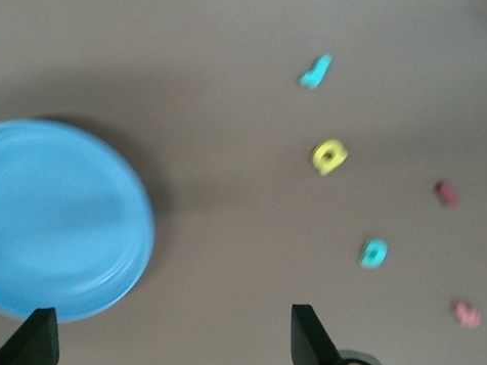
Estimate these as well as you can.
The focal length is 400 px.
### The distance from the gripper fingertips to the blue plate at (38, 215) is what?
Something like 25 centimetres.

